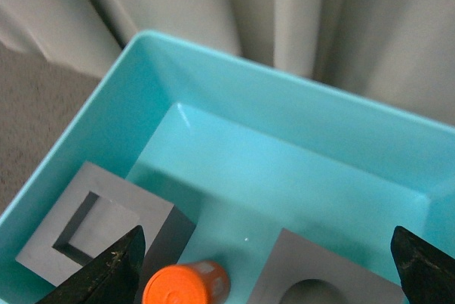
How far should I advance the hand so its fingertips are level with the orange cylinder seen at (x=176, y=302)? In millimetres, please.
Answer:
51 millimetres.
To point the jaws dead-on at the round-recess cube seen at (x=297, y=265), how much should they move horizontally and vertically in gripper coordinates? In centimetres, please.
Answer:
3.3 centimetres to the right, 9.2 centimetres down.
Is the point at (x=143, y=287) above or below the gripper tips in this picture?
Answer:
Below.
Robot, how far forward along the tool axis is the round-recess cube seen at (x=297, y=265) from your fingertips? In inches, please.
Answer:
2.7 inches.
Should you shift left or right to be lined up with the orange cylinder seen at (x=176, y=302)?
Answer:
Left.
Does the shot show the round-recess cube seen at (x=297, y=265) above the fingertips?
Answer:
No.
